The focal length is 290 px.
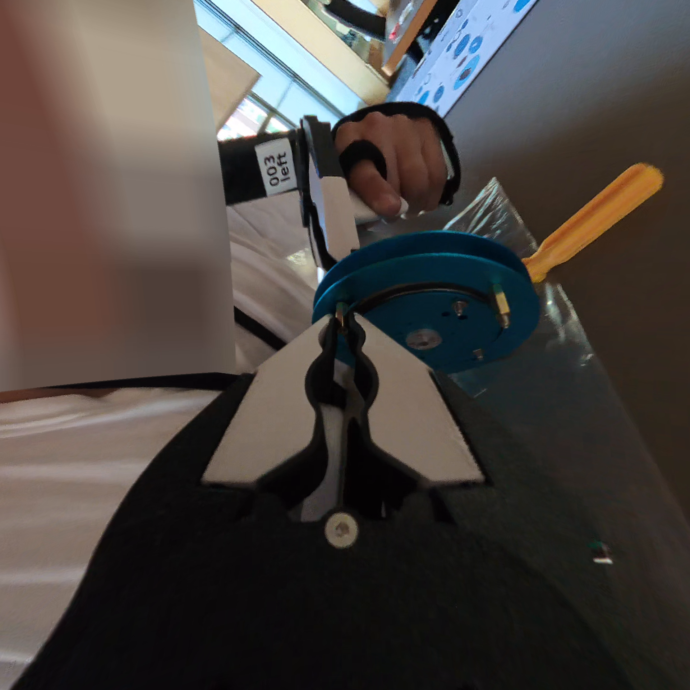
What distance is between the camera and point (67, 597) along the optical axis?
0.152 meters

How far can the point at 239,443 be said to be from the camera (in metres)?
0.071

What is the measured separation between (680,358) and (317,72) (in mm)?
5391

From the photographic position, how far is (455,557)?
0.048 meters

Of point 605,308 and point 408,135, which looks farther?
point 408,135

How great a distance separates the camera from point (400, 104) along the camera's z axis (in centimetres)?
21.8

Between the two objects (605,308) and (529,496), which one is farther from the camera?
(605,308)

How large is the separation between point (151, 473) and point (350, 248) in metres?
0.130

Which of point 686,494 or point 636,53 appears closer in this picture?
point 686,494

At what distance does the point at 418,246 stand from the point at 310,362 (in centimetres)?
7.0

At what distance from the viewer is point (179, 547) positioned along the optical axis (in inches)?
2.07

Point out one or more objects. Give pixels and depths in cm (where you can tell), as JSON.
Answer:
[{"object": "windows", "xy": [261, 108]}, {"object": "worktop", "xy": [616, 112], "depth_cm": 17.9}]

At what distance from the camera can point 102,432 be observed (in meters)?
0.189

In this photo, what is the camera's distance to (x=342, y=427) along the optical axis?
0.312 m

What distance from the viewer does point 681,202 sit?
0.134 meters

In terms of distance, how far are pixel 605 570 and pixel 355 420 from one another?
8.16 inches

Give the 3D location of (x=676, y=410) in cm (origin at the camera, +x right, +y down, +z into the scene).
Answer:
(12.7, 2.5, 11.1)

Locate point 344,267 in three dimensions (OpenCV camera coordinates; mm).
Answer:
(0, -37, 139)
